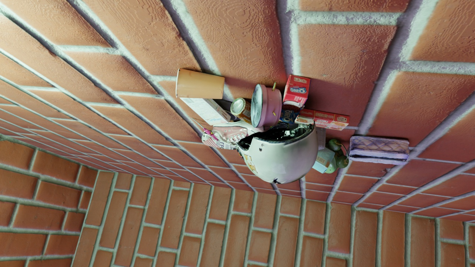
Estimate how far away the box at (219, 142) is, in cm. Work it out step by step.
Edge pixels: (201, 139), (236, 145)
True size ≈ 14.7 cm
Size in pixels = √((236 − 201)² + (145 − 139)²) = 36 px
Focal length ≈ 340 px
Distance = focal length × true size / size in pixels = 340 × 14.7 / 36 = 138.8 cm
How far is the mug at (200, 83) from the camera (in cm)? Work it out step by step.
Edge pixels: (176, 82), (223, 87)
True size ≈ 12.8 cm
Size in pixels = √((223 − 176)² + (87 − 82)²) = 47 px
Distance = focal length × true size / size in pixels = 340 × 12.8 / 47 = 92.6 cm
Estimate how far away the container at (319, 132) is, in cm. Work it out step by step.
Edge pixels: (299, 123), (322, 149)
True size ≈ 11.5 cm
Size in pixels = √((322 − 299)² + (149 − 123)²) = 35 px
Distance = focal length × true size / size in pixels = 340 × 11.5 / 35 = 111.7 cm
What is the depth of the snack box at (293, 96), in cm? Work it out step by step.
Edge pixels: (299, 76), (290, 123)
True size ≈ 13.1 cm
Size in pixels = √((299 − 290)² + (123 − 76)²) = 48 px
Distance = focal length × true size / size in pixels = 340 × 13.1 / 48 = 92.8 cm
